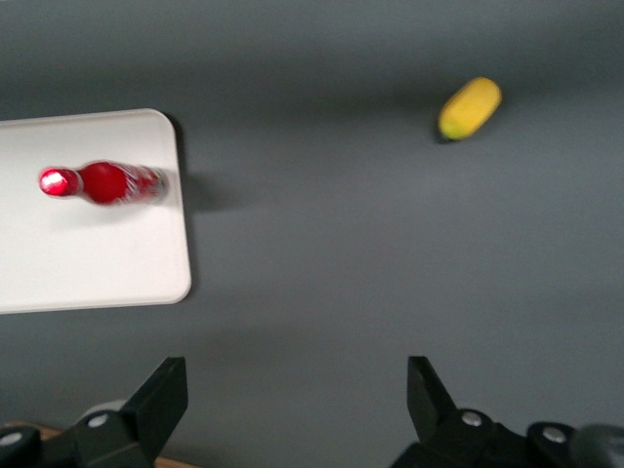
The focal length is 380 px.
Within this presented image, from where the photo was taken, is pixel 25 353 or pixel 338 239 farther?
pixel 25 353

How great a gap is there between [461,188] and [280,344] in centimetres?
33.4

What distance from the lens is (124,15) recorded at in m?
0.50

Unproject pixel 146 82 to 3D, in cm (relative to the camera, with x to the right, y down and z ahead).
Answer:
(-23.1, -20.7, 50.7)

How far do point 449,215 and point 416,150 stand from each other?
0.328ft

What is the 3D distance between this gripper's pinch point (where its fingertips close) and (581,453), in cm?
9.9

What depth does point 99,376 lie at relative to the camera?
555 millimetres

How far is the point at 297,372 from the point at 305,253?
0.18 metres

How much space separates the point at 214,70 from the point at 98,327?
0.40 metres

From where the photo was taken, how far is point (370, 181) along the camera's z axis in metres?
0.51

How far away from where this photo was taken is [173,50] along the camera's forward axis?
50.1cm

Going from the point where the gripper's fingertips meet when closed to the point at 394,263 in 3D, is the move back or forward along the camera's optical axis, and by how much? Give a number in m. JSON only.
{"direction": "forward", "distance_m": 0.367}

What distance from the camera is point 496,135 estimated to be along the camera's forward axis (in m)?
0.50

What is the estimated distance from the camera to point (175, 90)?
50.7cm

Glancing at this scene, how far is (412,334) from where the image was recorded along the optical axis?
532 millimetres

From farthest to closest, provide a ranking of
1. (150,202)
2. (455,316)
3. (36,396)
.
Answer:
(36,396), (455,316), (150,202)

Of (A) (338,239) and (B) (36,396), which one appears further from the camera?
(B) (36,396)

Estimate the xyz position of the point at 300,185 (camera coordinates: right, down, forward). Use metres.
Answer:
(-0.022, -0.067, 0.515)

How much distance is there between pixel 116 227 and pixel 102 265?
2.35 inches

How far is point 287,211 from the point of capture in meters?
0.52

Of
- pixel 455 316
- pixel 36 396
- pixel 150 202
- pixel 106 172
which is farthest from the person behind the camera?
pixel 36 396

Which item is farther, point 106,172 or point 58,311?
point 58,311

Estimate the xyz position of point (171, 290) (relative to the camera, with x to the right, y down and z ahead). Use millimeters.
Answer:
(-208, 80, 535)

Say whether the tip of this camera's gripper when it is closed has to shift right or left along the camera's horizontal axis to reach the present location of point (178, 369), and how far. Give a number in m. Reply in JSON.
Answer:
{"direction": "left", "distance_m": 0.040}

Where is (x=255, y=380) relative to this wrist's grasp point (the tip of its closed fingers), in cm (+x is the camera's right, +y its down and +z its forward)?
(-7.9, 16.1, 39.2)

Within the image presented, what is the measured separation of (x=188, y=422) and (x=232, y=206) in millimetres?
332

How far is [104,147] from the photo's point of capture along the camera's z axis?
0.52 metres
